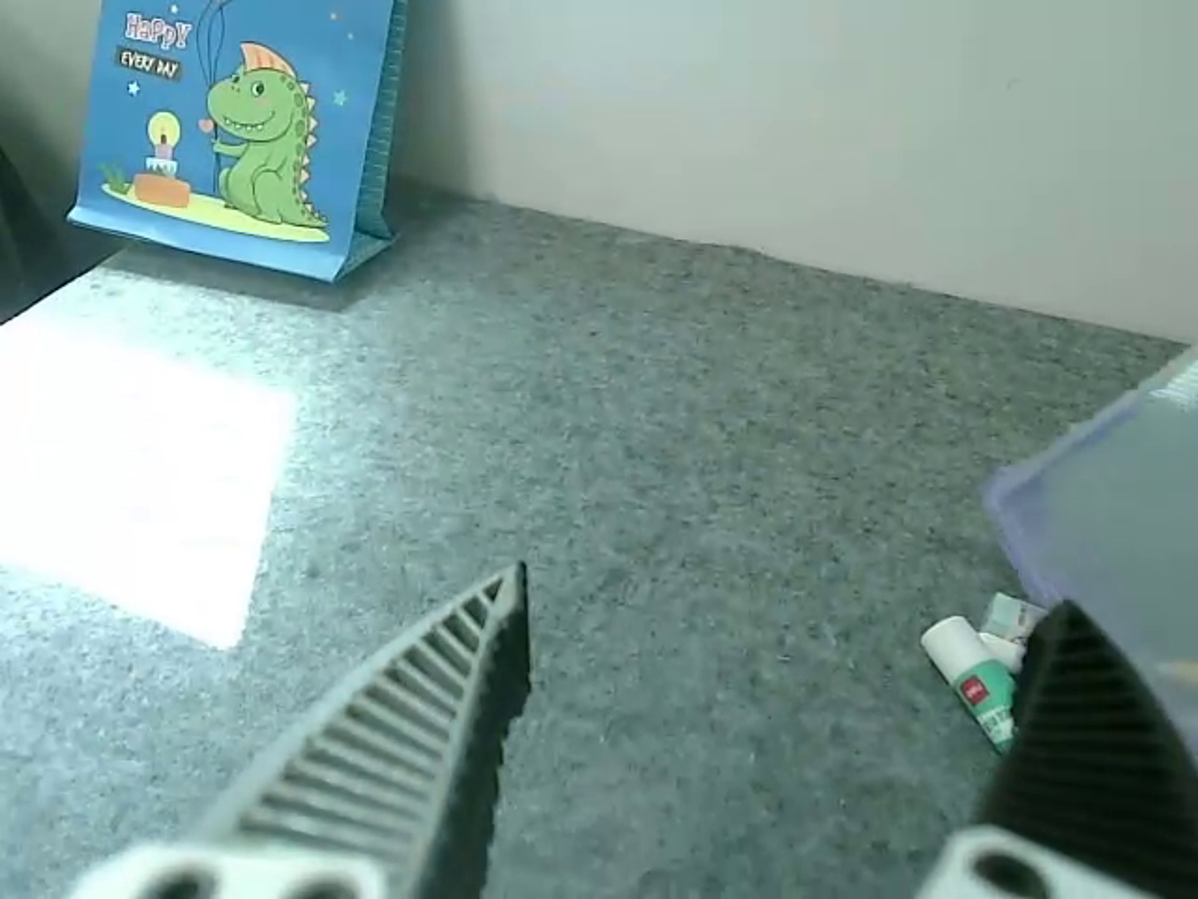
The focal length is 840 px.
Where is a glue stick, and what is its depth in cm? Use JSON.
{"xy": [955, 647], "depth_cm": 32.1}
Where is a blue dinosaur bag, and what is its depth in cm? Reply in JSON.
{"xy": [244, 113], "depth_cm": 50.5}
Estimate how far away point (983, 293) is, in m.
0.52
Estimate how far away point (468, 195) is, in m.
0.61
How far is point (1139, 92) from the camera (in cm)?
42.7
